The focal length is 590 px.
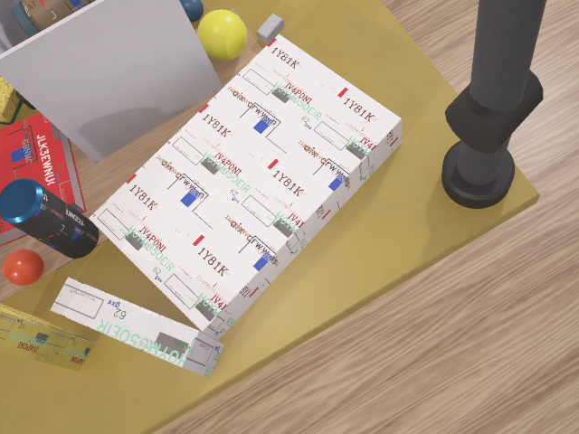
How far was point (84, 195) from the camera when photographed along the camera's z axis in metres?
0.796

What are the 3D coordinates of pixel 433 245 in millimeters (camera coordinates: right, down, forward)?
(169, 33, 684)

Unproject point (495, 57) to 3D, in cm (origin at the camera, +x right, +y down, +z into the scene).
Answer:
(16.1, -12.5, 45.7)

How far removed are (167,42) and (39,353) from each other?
0.373m

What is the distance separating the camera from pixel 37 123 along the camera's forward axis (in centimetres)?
81.8

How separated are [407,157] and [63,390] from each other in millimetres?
494

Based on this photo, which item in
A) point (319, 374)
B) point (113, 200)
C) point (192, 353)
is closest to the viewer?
point (192, 353)

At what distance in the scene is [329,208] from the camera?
693 millimetres

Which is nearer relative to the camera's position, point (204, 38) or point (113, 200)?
point (113, 200)

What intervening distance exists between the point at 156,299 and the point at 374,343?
0.944m

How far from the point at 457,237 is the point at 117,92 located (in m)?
0.442

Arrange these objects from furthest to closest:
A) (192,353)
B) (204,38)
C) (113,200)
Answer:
(204,38) > (113,200) > (192,353)

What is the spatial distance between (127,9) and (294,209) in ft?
0.911

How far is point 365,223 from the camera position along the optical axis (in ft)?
2.329

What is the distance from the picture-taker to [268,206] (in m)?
0.677

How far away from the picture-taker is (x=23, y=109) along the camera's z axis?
0.870 metres

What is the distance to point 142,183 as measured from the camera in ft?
2.358

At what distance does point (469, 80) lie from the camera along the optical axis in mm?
1786

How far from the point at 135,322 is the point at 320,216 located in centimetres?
23.3

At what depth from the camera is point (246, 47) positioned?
83.7cm

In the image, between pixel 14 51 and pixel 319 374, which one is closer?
pixel 14 51

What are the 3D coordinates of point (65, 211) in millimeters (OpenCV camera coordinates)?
(-256, -7, 693)
